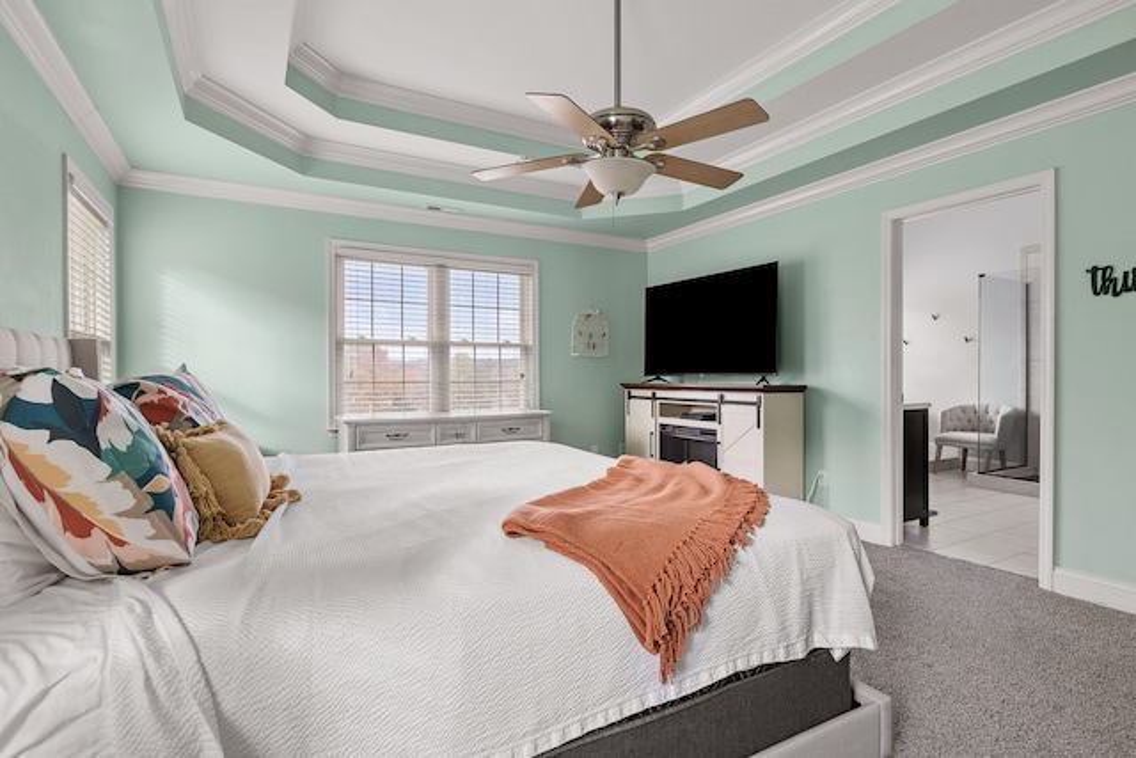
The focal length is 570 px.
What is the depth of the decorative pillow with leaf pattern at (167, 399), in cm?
183.0
